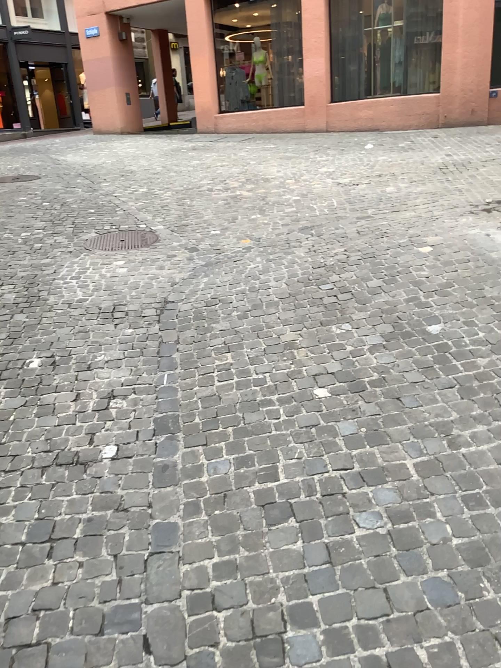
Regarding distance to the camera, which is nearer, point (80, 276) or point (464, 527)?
point (464, 527)

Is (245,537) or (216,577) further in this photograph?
(245,537)

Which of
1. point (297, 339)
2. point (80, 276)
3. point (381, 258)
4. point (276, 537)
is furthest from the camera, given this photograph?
point (80, 276)

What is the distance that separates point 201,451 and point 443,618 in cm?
116

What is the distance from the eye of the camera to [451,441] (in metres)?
2.26

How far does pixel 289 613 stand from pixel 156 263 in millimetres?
3421

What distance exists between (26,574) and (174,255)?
3267mm

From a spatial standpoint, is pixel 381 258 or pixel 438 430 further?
pixel 381 258

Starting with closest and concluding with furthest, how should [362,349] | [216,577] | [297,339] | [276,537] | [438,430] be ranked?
[216,577]
[276,537]
[438,430]
[362,349]
[297,339]

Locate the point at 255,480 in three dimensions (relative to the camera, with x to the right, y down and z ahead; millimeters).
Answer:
(25, 610, 2205)

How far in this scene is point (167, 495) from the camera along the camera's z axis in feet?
7.13

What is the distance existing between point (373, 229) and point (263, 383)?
7.82 feet

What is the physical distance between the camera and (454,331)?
3.01 meters

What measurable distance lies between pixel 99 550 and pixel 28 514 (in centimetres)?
36

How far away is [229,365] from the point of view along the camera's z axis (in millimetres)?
3047

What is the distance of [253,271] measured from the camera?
4254 mm

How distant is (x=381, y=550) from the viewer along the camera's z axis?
1.82 m

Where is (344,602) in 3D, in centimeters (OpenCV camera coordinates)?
(29, 83, 167)

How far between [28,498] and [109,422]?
1.79 ft

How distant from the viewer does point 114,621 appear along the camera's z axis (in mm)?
1694

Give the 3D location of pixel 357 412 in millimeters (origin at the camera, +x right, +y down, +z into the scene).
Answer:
(492, 389, 2521)

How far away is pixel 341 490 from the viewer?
6.86 ft

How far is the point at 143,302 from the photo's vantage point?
3.93 meters
